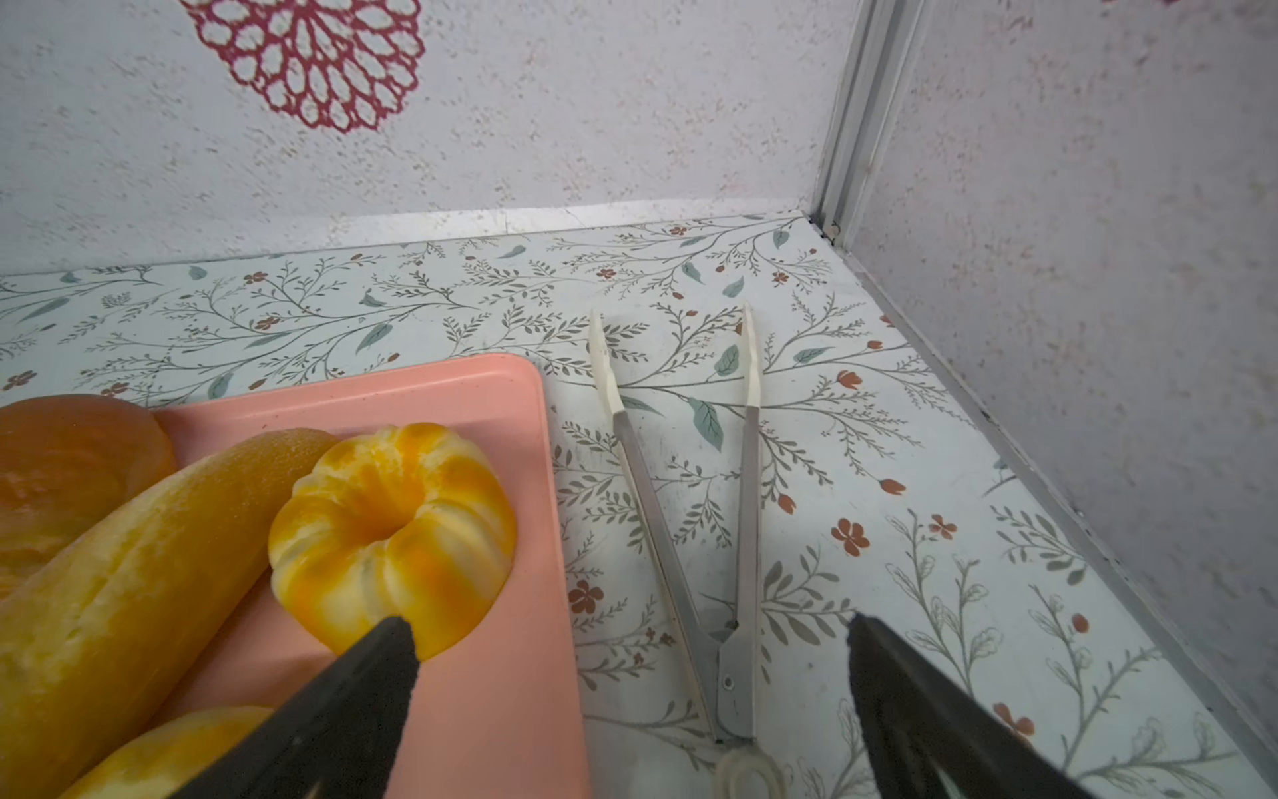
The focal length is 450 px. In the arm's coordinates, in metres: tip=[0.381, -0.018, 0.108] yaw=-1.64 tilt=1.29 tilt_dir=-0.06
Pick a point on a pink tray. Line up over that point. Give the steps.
Pink tray: at (484, 691)
Where the gripper would land: (640, 747)
Gap right in the image: about -0.059 m
Gap up in the image: about 0.016 m
Image right, in the arm's axes = (cos(yaw), sin(yaw)) = (cos(-1.64), sin(-1.64)) = (-0.069, -0.998)
Image up, in the arm's axes = (-sin(yaw), cos(yaw)) = (0.998, -0.069)
Move = gap right * image right + gap up * image up = -0.059 * (-0.069, -0.998) + 0.016 * (0.998, -0.069) = (0.020, 0.058) m
Goal = tip + move = (0.381, -0.018) + (0.020, 0.058) = (0.401, 0.040) m
Length of the move = sqrt(0.020^2 + 0.058^2) = 0.061 m
Lined up to begin with (within 0.02 m)? 0.061 >= 0.02, so no
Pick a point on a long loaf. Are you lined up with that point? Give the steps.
Long loaf: at (138, 553)
Where the gripper would land: (640, 747)
Gap right in the image: about -0.179 m
Gap up in the image: about 0.046 m
Image right, in the arm's axes = (cos(yaw), sin(yaw)) = (cos(-1.64), sin(-1.64)) = (-0.069, -0.998)
Image up, in the arm's axes = (-sin(yaw), cos(yaw)) = (0.998, -0.069)
Move = gap right * image right + gap up * image up = -0.179 * (-0.069, -0.998) + 0.046 * (0.998, -0.069) = (0.058, 0.175) m
Goal = tip + move = (0.381, -0.018) + (0.058, 0.175) = (0.439, 0.157) m
Length of the move = sqrt(0.058^2 + 0.175^2) = 0.184 m
Lined up (within 0.02 m)? 0.184 >= 0.02, so no
